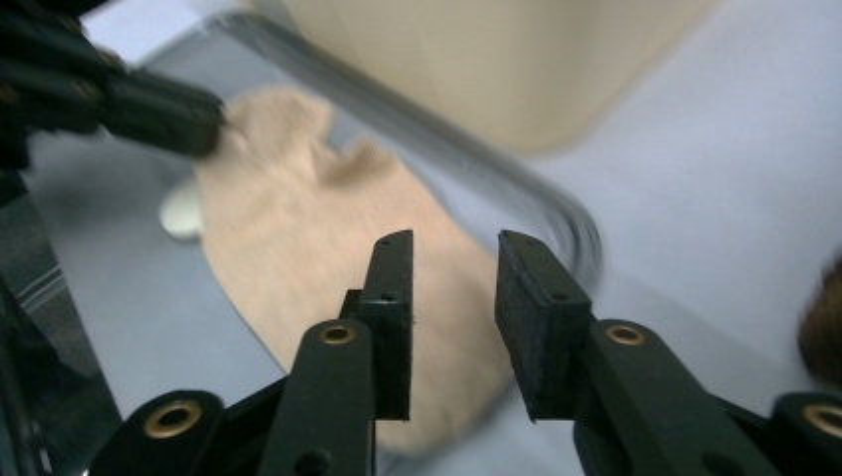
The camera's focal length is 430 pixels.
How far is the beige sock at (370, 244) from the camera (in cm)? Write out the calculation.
True span ≈ 8.3 cm
Edge pixels: (268, 347), (427, 189)
Apparent span = sqrt((427 - 268)^2 + (347 - 189)^2) = 224 px
Depth = focal length * true span / apparent span = 430 * 8.3 / 224 = 15.9 cm
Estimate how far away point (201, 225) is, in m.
0.186
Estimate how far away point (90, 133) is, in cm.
16.9
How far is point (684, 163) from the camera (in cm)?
16.0
